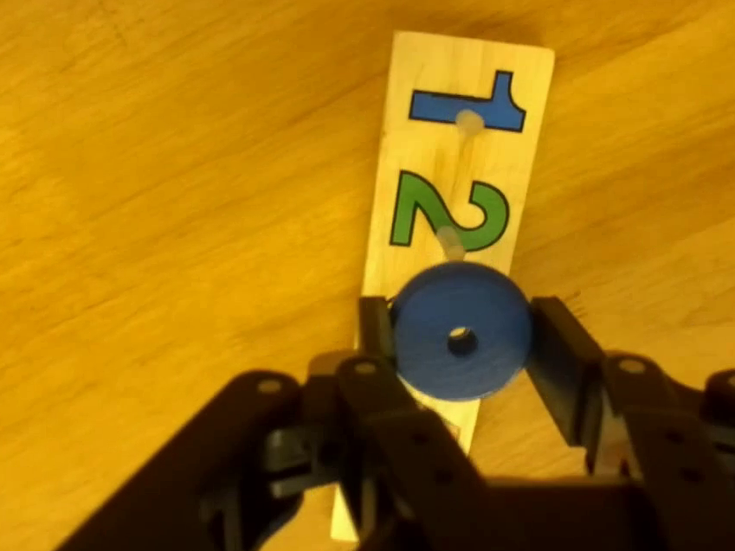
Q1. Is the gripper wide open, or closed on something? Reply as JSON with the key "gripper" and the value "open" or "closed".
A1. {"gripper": "closed"}

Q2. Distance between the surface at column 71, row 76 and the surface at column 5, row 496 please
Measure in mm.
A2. 191 millimetres.

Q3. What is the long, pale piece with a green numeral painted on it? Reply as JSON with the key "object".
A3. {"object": "wooden number board with pegs"}

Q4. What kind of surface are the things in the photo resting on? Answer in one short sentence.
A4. They are resting on a wooden surface with visible grain.

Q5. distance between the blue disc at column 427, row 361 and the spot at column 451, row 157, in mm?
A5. 89 millimetres.

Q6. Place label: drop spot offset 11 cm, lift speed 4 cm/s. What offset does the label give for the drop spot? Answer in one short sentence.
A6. The drop spot offset is 11 cm.

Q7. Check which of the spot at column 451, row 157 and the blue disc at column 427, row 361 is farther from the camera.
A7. The spot at column 451, row 157.

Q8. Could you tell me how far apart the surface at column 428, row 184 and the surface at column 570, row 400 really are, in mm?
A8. 109 millimetres.

